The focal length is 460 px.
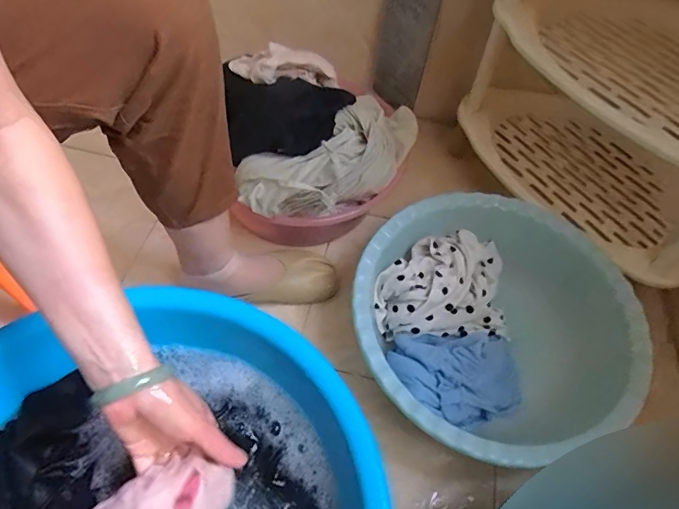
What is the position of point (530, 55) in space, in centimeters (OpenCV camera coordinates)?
(25.7, -26.8, 61.4)

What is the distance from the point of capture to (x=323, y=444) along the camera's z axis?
1.694 ft

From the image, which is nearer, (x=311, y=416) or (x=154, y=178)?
(x=154, y=178)

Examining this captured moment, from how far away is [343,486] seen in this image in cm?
49.5

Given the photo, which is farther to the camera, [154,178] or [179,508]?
[154,178]

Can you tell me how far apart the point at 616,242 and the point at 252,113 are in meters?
0.60

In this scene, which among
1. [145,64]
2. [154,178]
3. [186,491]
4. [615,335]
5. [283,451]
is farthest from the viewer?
[615,335]

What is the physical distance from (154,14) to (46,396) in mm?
445

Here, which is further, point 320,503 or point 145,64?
point 320,503

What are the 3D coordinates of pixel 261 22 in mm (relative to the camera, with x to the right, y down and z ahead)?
(-145, -429, 844)

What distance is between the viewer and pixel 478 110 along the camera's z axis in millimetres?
828

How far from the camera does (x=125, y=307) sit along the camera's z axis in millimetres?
368

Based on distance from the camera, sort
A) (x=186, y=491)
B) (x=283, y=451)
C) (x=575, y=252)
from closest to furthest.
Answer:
(x=186, y=491) → (x=283, y=451) → (x=575, y=252)

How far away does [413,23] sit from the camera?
76.6 centimetres

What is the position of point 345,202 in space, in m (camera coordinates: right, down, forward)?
(0.009, -0.080, 0.700)

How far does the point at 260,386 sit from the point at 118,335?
22.9 centimetres

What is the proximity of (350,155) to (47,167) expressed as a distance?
37.8 cm

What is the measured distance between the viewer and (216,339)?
577 millimetres

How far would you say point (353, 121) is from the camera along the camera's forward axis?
64.3cm

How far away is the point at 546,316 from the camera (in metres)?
0.66

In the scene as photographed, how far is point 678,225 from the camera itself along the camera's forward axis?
73.3cm

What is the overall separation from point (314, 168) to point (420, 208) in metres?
0.17

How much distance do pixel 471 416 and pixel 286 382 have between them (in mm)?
247
